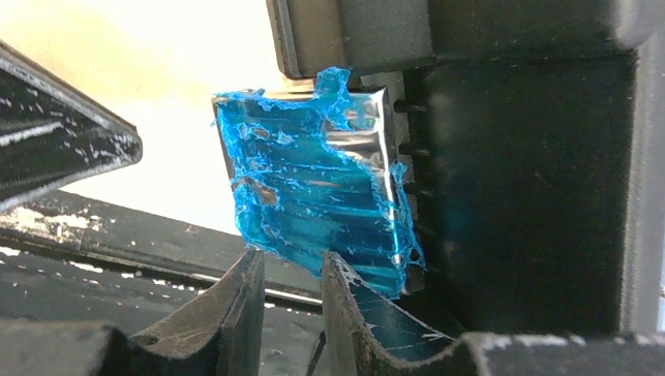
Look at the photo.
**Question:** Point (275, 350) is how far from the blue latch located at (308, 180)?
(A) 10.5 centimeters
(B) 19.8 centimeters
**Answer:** (B) 19.8 centimeters

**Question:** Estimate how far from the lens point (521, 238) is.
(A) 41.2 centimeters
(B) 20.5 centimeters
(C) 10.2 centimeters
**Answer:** (C) 10.2 centimeters

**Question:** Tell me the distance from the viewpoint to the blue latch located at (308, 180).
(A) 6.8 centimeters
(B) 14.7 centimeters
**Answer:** (B) 14.7 centimeters

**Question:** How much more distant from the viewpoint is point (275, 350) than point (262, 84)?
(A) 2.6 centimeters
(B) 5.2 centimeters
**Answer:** (B) 5.2 centimeters

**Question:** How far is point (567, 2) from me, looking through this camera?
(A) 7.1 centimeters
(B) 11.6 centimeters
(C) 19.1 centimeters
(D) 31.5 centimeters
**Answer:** (A) 7.1 centimeters

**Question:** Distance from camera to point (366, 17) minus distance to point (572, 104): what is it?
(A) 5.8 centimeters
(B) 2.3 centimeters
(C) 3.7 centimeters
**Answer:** (B) 2.3 centimeters

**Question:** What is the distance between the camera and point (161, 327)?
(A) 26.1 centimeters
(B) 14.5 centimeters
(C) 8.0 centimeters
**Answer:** (C) 8.0 centimeters

